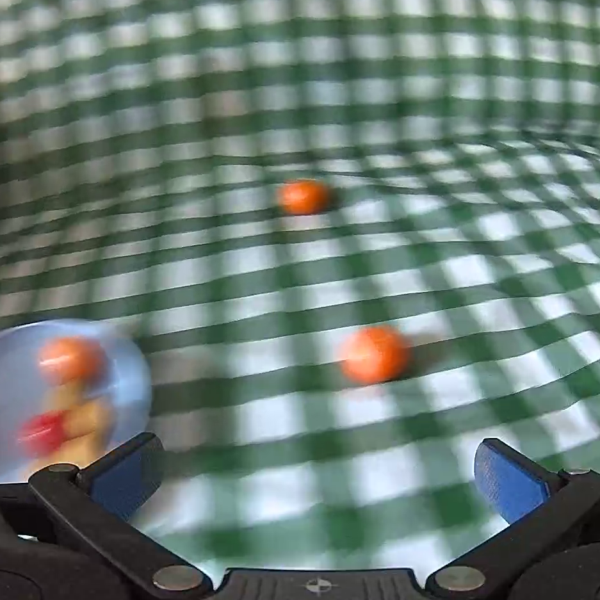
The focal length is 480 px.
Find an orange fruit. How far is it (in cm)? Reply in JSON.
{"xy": [376, 355], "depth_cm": 30.8}
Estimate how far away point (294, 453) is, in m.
0.275
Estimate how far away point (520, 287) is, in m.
0.382
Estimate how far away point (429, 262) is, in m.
0.409
